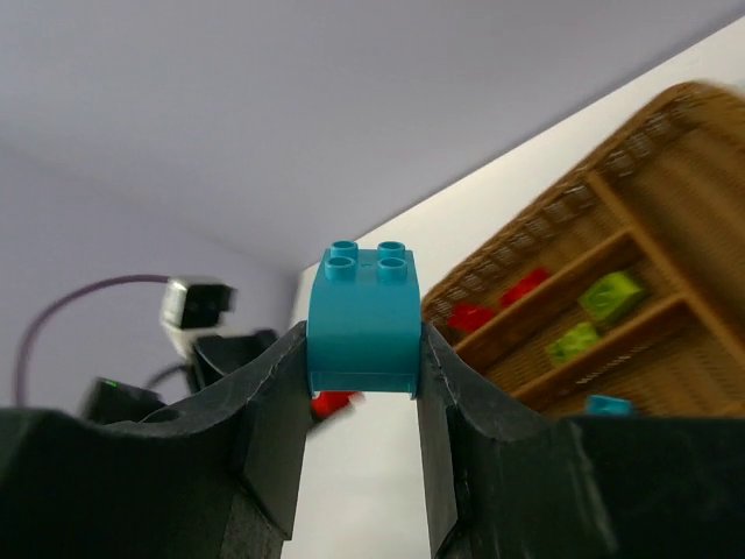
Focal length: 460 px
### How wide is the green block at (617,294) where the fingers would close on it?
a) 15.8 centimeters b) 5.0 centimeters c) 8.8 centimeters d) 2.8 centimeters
b)

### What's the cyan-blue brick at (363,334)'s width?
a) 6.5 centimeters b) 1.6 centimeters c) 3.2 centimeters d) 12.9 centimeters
c)

